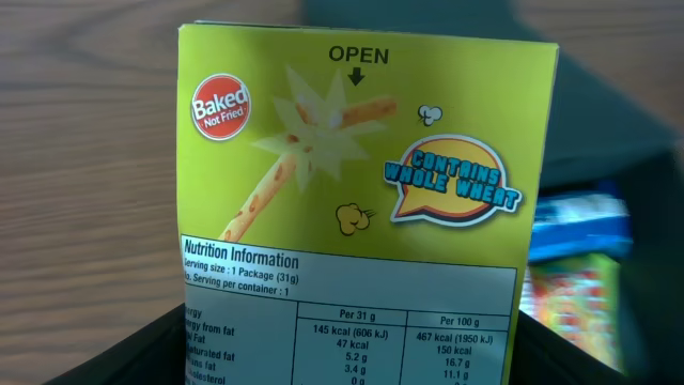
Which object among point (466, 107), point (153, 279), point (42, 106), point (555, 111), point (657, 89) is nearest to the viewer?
point (466, 107)

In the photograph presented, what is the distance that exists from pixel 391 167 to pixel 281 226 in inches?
1.06

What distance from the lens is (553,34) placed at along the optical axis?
1.060ft

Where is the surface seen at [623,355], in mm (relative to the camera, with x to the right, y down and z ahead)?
(187, 109, 230)

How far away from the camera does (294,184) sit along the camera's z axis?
7.5 cm

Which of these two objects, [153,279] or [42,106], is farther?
[42,106]

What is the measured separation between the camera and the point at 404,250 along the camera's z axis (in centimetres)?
7.4

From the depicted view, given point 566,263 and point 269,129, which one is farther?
point 566,263

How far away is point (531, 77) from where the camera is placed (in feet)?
0.231

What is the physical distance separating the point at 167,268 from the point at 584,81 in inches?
12.10

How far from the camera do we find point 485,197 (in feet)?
0.241

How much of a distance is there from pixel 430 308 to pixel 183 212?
0.192 feet

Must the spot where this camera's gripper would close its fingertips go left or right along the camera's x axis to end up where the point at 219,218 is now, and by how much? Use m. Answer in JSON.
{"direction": "left", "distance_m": 0.027}

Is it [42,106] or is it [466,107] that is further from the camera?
[42,106]

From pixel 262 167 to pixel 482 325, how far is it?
0.193ft

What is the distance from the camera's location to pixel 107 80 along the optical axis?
0.269m

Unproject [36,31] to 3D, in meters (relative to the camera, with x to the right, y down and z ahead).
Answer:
(-0.248, -0.130, 0.277)

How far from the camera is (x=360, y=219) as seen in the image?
7.5 centimetres

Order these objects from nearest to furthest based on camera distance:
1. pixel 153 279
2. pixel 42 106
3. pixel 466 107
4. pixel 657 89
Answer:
pixel 466 107
pixel 153 279
pixel 42 106
pixel 657 89

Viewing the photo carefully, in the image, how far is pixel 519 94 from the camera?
0.071 m

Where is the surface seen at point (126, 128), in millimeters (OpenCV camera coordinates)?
(-165, -48, 259)

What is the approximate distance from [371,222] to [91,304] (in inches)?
9.24

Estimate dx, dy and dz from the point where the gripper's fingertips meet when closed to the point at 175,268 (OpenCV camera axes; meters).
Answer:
(-0.113, 0.018, 0.138)

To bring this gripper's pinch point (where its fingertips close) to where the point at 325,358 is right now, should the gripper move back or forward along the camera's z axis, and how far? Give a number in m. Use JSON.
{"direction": "back", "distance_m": 0.019}

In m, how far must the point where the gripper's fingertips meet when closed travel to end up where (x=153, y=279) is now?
0.187

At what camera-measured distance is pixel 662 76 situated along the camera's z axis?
0.319 meters
